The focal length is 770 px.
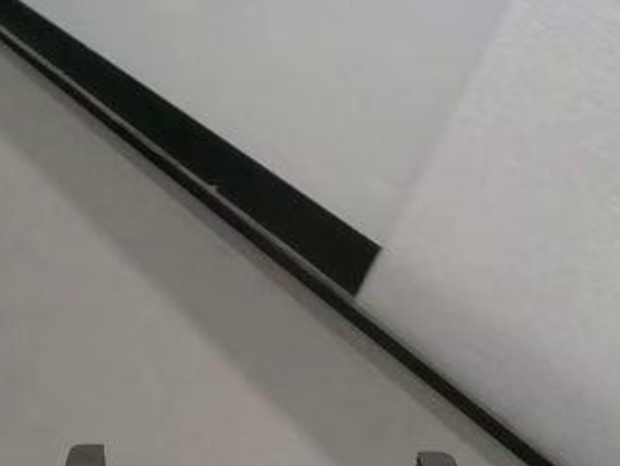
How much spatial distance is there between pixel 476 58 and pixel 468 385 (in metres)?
0.205

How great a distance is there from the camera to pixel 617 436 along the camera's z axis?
47.9cm

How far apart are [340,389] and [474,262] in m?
0.138

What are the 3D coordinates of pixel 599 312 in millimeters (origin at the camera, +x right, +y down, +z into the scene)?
(170, 48, 475)

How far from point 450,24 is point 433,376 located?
223mm

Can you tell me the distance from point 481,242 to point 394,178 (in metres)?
0.068

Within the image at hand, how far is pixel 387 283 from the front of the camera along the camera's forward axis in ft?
1.695

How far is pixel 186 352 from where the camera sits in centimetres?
61.3

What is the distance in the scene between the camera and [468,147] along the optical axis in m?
0.488

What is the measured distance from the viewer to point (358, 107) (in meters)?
0.520

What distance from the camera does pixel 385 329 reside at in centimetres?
52.3

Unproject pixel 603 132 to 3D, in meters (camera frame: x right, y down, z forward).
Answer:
(0.166, -0.057, 0.462)

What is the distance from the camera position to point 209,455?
603 millimetres

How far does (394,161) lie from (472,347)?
0.129 metres

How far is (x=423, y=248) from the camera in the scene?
0.505m

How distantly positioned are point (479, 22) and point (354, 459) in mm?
309

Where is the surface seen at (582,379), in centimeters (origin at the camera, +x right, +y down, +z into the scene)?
(16.4, 9.0, 48.2)

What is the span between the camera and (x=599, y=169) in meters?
0.465
